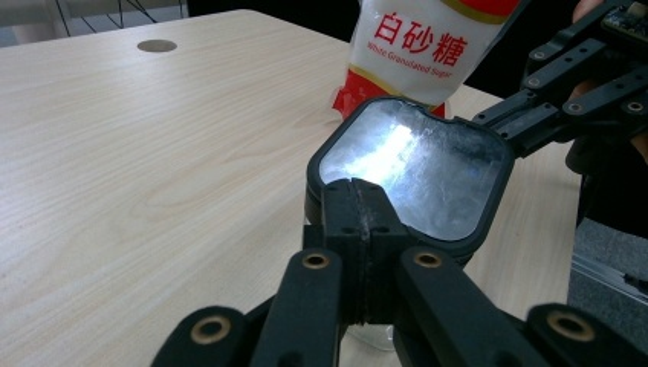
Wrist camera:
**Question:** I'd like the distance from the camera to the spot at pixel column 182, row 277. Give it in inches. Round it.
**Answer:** 8 in.

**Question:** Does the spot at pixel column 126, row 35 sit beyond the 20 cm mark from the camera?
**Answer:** Yes.

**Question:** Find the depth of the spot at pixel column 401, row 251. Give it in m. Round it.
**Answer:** 0.08 m.

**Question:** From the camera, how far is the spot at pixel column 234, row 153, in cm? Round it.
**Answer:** 29 cm.

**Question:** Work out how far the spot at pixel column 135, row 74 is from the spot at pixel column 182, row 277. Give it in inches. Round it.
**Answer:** 11 in.

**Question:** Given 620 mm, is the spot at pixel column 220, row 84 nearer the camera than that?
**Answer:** Yes.

